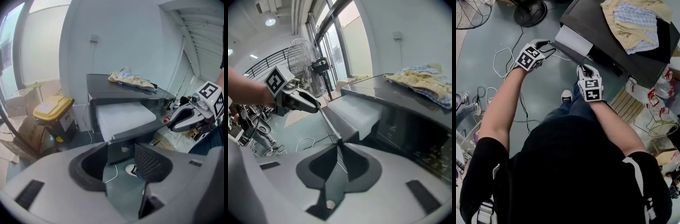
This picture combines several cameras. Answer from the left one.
the spot at pixel x=63, y=110 distance to camera (centimetres):
61
the spot at pixel x=96, y=56 distance to camera (centimetres):
62
the spot at pixel x=83, y=112 distance to camera (centimetres):
81
the spot at pixel x=128, y=98 distance to camera (centimetres):
20
